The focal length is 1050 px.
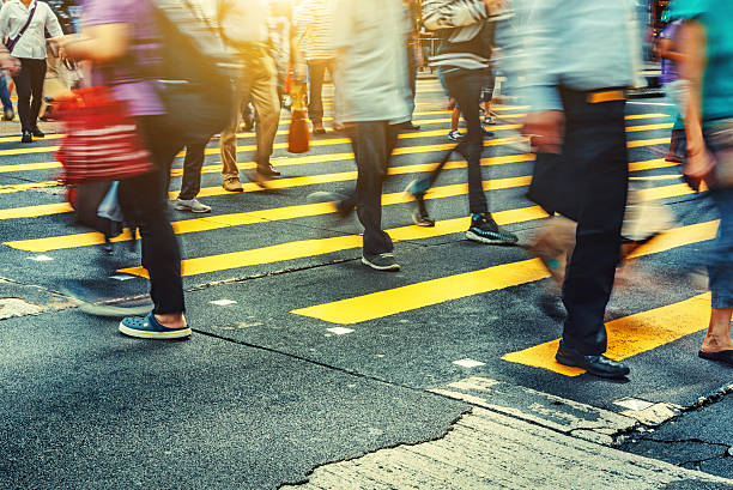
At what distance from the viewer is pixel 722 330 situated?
4863 millimetres

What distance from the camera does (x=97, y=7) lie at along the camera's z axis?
14.8ft

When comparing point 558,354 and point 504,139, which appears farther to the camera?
point 504,139

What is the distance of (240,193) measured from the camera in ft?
31.9

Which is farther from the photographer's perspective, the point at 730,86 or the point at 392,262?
the point at 392,262

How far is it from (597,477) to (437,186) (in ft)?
23.1

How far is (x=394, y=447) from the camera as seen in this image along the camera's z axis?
3.75 m

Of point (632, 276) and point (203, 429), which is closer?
point (203, 429)

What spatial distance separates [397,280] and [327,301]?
701mm

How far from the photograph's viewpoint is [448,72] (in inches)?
287

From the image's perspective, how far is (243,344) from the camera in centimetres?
500

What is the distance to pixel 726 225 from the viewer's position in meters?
4.52

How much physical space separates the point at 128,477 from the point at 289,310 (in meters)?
2.27

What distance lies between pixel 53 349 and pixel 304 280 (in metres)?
1.89

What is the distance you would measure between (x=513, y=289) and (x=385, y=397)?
2176 millimetres

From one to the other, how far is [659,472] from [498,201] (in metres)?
6.11

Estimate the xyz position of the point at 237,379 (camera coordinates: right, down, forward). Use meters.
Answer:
(-0.55, 0.57, 4.48)

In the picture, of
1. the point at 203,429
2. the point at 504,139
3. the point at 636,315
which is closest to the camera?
the point at 203,429

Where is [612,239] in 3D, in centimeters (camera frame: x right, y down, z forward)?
(106, -3, 451)

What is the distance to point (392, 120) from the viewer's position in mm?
6574

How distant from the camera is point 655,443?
12.7 ft

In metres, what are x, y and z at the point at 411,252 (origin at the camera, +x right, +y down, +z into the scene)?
(0.31, 0.05, 7.35)

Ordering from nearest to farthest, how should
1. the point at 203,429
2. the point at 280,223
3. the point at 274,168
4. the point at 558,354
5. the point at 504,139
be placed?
1. the point at 203,429
2. the point at 558,354
3. the point at 280,223
4. the point at 274,168
5. the point at 504,139
